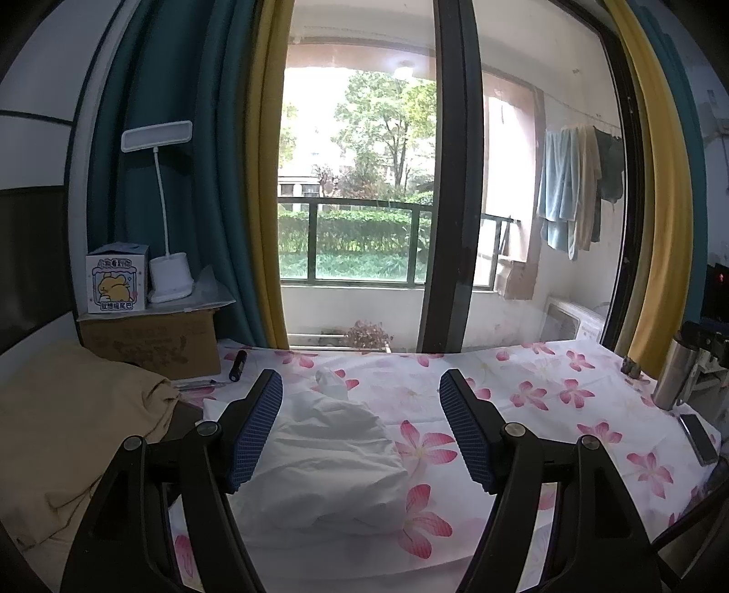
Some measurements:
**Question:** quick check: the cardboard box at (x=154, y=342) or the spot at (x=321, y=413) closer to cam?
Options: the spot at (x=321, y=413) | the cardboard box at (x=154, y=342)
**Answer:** the spot at (x=321, y=413)

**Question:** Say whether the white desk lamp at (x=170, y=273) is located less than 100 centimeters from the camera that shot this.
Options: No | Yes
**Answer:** Yes

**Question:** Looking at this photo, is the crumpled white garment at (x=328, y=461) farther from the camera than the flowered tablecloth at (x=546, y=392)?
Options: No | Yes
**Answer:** No

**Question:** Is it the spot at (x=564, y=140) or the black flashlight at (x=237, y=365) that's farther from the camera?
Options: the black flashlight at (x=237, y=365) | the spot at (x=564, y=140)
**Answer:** the spot at (x=564, y=140)

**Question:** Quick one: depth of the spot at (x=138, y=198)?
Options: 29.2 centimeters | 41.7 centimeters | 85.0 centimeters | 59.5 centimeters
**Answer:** 41.7 centimeters

